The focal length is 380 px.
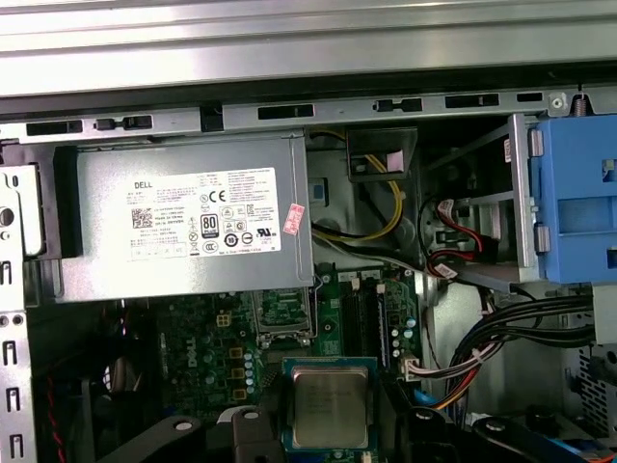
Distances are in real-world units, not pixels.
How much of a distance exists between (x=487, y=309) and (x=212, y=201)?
0.228 meters

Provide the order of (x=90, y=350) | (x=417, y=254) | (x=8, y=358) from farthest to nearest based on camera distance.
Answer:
(x=417, y=254) > (x=90, y=350) > (x=8, y=358)

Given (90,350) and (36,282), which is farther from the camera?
(90,350)

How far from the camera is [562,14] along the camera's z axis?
181 millimetres

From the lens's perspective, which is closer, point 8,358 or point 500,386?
point 8,358

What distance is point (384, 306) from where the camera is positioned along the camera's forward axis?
0.313 m

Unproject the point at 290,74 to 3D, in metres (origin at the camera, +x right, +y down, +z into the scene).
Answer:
(-0.009, -0.076, 0.178)

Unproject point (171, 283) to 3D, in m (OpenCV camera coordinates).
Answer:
(-0.070, 0.024, 0.194)

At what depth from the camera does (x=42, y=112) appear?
0.586 feet

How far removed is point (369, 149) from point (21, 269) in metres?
0.180

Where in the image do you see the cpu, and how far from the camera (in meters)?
(330, 406), 0.147 meters

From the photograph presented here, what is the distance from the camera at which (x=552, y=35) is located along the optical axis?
0.182 metres

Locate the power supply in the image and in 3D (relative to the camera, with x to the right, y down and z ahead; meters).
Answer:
[182,226], at (-0.064, -0.005, 0.194)

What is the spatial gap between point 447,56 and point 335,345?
0.806 ft

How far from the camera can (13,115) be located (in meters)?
0.179

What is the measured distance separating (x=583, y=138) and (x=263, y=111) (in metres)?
0.158

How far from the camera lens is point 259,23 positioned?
17.7 cm

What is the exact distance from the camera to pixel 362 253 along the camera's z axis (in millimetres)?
337

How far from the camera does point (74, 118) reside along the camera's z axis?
0.183 metres
